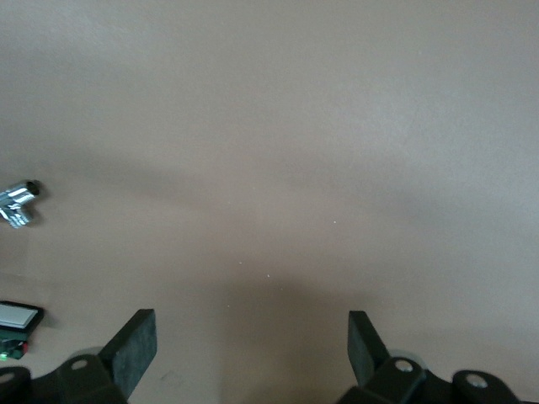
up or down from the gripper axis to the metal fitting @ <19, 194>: up
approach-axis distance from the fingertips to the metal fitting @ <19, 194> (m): 0.139
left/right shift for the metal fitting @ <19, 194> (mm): left by 222
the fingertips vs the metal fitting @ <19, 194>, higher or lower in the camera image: lower
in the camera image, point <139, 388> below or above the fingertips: below
